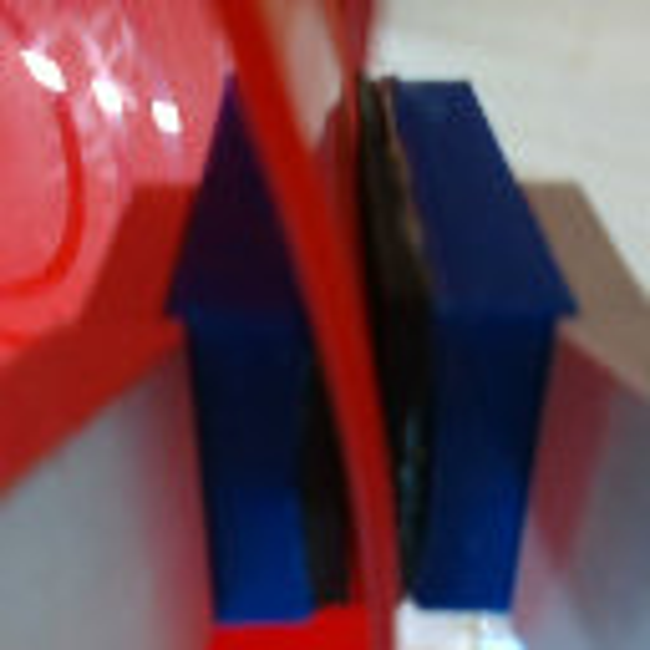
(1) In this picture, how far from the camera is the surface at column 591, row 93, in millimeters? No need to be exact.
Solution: 271
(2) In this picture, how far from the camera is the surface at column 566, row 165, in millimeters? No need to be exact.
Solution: 287
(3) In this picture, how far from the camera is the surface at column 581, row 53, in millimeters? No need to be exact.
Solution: 264
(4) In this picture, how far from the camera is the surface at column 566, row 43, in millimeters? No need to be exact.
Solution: 262
